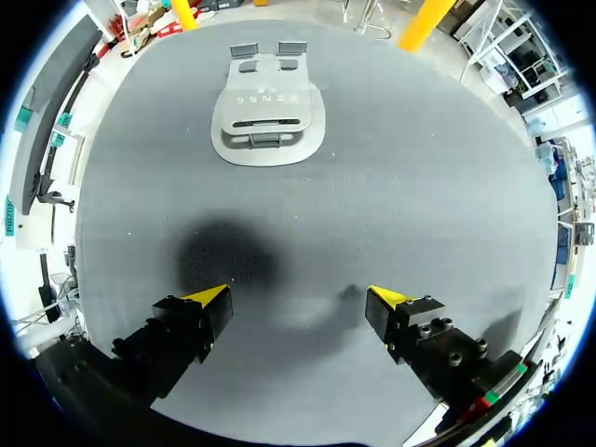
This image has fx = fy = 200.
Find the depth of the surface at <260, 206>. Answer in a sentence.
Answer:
It's about 0.125 metres away.
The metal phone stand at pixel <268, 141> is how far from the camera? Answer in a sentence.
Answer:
I'd say 0.119 metres.
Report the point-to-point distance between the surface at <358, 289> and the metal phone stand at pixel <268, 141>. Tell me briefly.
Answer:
Roughly 0.117 metres in a straight line.
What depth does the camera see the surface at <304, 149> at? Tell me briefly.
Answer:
About 0.128 metres from the camera.
